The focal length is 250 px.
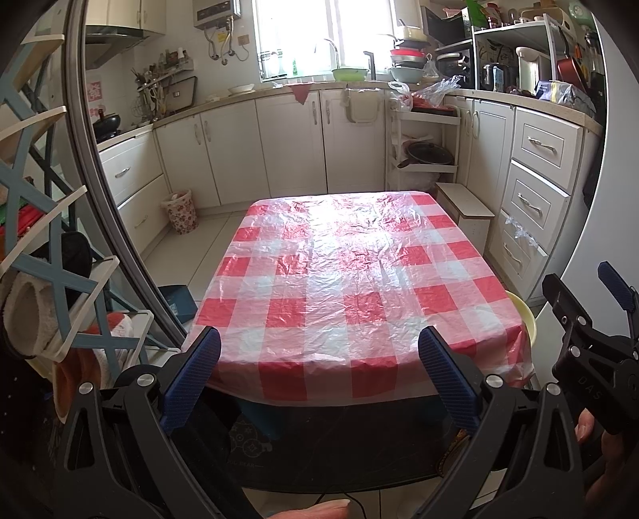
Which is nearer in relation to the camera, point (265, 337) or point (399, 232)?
point (265, 337)

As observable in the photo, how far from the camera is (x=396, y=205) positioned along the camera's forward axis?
58.3cm

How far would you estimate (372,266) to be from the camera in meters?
0.410

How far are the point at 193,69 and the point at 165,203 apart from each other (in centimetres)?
117.0

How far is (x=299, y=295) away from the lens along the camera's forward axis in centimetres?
36.9

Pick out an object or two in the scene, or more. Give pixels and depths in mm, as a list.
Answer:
- desk (360,280): 387 mm

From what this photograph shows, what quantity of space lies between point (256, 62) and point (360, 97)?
103.4cm

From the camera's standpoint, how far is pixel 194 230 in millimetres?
1489

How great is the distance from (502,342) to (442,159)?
1.202 meters

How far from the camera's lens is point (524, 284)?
2.251ft

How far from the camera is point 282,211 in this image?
1.969ft

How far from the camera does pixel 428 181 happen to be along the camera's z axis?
123.1 centimetres

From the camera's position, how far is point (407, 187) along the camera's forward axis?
126.0 cm

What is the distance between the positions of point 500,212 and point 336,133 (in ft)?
3.167

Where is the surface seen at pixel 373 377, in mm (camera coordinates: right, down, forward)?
(65, 137, 260)

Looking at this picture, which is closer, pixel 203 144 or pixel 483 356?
pixel 483 356

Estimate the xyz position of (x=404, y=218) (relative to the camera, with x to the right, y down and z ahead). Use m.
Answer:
(0.197, -0.093, 0.531)

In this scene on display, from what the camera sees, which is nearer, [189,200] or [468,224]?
[468,224]
